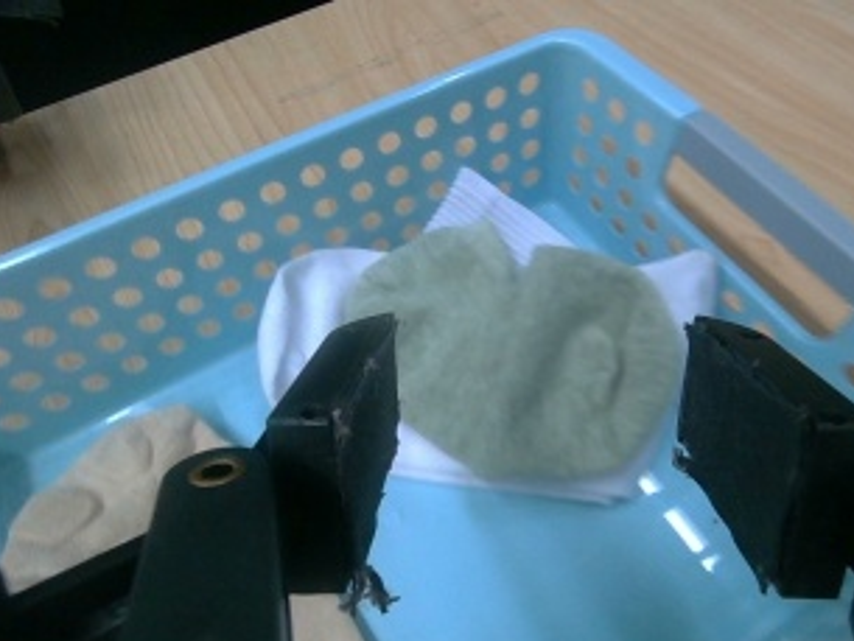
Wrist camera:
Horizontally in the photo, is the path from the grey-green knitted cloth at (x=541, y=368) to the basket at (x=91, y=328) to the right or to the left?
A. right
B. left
B
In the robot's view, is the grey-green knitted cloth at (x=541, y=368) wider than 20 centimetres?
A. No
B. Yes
A
